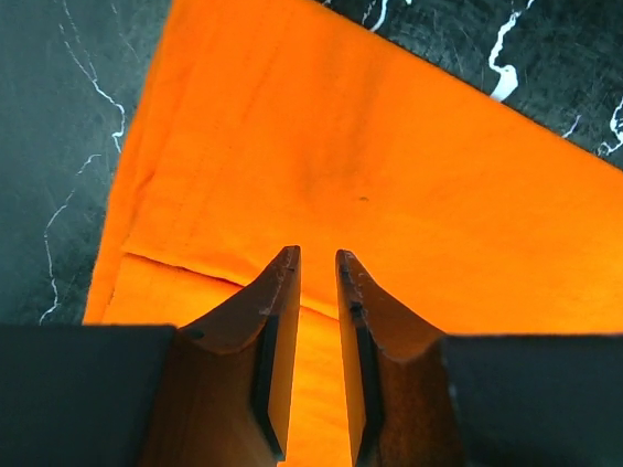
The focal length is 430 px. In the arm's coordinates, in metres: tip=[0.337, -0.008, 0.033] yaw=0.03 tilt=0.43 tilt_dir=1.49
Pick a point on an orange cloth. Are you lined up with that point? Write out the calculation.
Orange cloth: pixel (289, 127)
Going straight down, the gripper lands at: (316, 237)
Offset right in the image ≈ -0.009 m
Offset up in the image ≈ 0.042 m
Image right, in the arm's axes = (cos(yaw), sin(yaw)) = (cos(0.03), sin(0.03)) = (1.000, 0.030)
Image up, in the arm's axes = (-sin(yaw), cos(yaw)) = (-0.030, 1.000)
Move = offset right × image right + offset up × image up = -0.009 × (1.000, 0.030) + 0.042 × (-0.030, 1.000) = (-0.010, 0.042) m
Target = tip + move = (0.337, -0.008) + (-0.010, 0.042) = (0.327, 0.034) m
Length of the move = √((-0.010)² + 0.042²) = 0.043 m
Lined up (within 0.02 m)? 0.043 ≥ 0.02, so no
